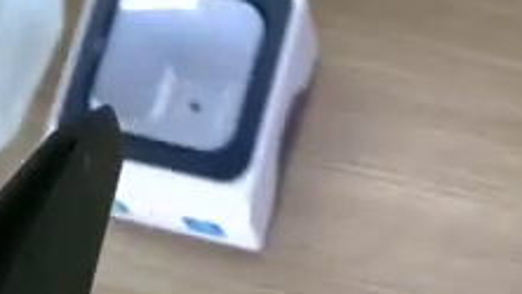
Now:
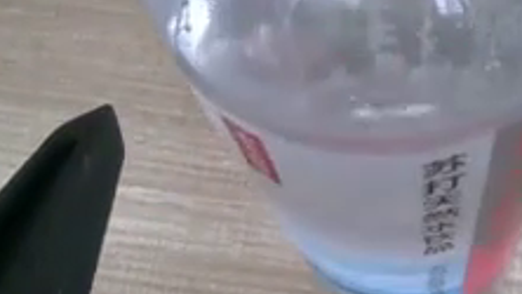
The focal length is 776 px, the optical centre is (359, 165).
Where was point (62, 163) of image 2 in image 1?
on the gripper
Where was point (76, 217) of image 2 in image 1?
on the gripper
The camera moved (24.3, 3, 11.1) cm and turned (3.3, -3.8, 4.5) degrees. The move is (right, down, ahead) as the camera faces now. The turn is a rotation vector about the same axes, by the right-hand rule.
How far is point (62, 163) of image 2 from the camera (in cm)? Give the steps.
In image 1: it moves with the camera, so can't triangulate
Depth by eye ≈ 10.1 cm
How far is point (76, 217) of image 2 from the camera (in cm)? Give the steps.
In image 1: it moves with the camera, so can't triangulate
Depth by eye ≈ 10.2 cm
